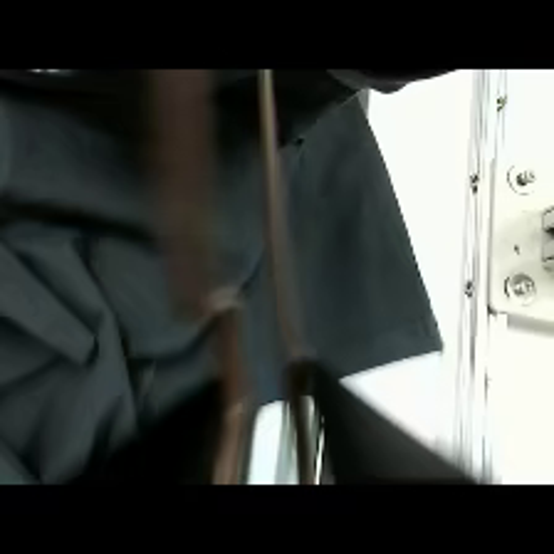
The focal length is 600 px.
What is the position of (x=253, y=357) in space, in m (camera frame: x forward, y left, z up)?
(0.309, 0.003, -0.037)

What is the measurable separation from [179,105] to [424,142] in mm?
152

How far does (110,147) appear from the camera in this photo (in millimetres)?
300

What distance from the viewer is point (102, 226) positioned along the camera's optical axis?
295mm

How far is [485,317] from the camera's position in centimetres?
34.1

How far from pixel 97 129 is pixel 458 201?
0.700ft

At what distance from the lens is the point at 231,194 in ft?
1.04

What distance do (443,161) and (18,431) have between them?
27.9cm

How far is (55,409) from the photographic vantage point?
270 millimetres

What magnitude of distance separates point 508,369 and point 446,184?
0.381ft

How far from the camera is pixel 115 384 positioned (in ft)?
0.88

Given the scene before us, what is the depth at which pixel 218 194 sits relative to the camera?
314mm

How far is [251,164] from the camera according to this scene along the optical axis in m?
0.32

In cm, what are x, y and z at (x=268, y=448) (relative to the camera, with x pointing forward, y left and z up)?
(30.3, -0.5, -8.3)

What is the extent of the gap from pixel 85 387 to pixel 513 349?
24.3 centimetres

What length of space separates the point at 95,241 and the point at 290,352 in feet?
0.38

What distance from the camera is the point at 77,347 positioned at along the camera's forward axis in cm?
26.3

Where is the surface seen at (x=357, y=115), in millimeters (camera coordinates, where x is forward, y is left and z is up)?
(348, -58, 101)
